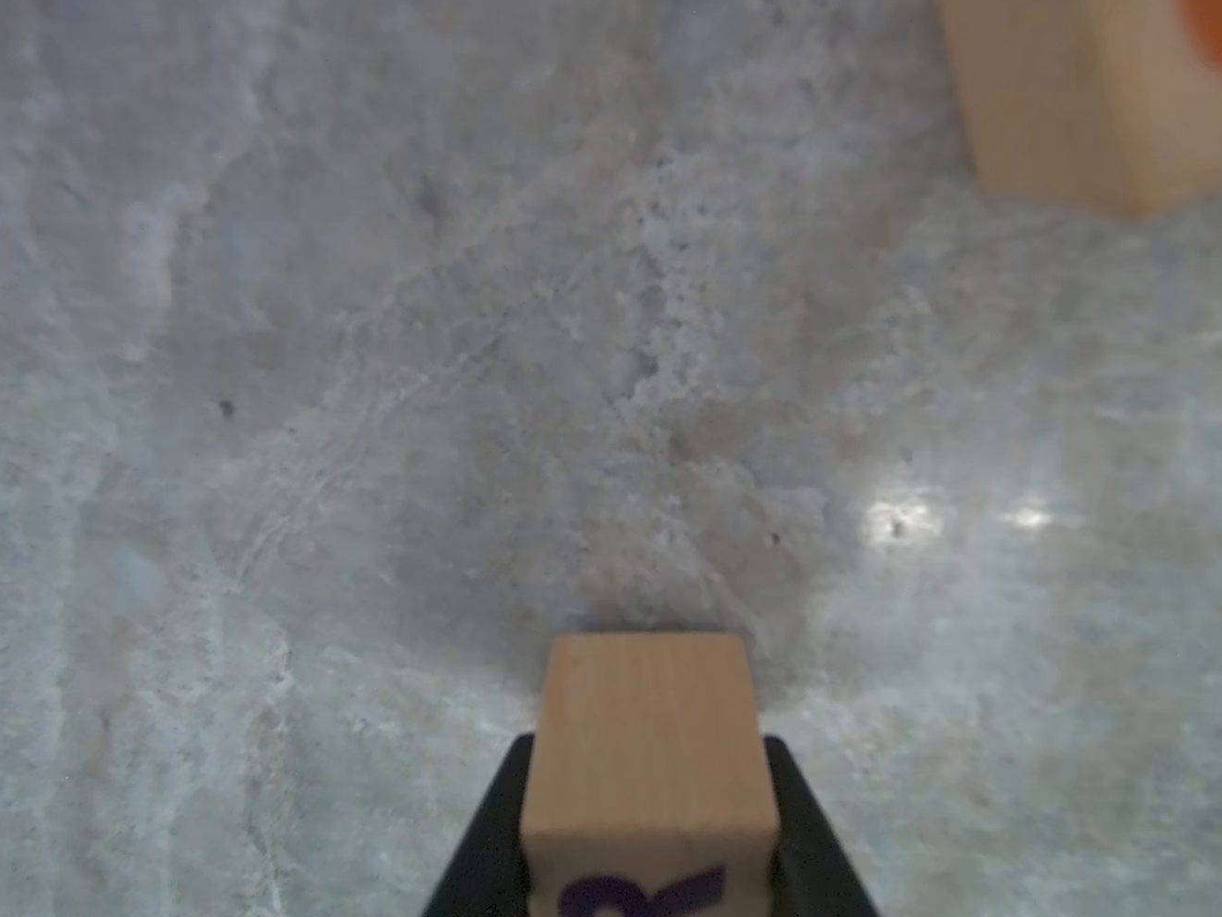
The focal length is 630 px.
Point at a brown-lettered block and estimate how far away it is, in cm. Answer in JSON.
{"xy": [652, 814], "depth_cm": 7.1}
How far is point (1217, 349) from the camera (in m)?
0.078
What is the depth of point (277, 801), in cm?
12.3
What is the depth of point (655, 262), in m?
0.080
